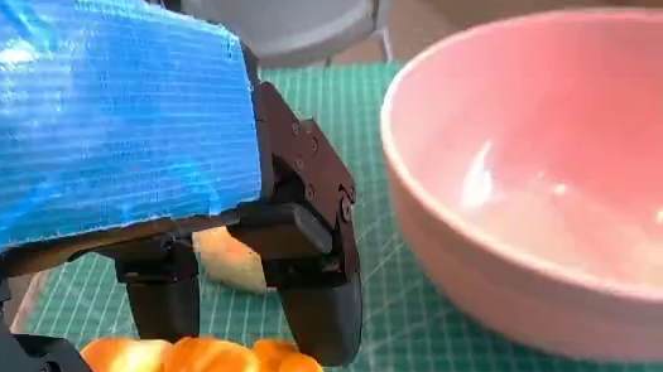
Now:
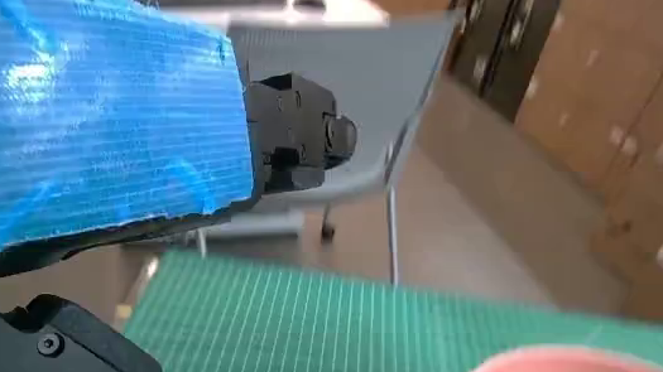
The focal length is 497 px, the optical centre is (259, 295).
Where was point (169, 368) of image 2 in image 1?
hidden
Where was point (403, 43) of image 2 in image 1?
out of view
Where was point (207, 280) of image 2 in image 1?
hidden
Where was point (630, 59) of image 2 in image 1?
out of view
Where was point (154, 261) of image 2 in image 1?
hidden
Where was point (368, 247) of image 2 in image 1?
hidden
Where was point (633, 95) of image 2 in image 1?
out of view
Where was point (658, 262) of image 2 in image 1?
out of view
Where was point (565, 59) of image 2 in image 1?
out of view
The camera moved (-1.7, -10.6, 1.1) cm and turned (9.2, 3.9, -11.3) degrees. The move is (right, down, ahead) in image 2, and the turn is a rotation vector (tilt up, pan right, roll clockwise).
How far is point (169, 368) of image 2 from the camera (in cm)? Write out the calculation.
In image 1: hidden, so can't triangulate
Depth by eye ≈ 37.5 cm
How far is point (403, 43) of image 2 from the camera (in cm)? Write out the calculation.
In image 1: out of view, so can't triangulate
Depth by eye ≈ 76.2 cm
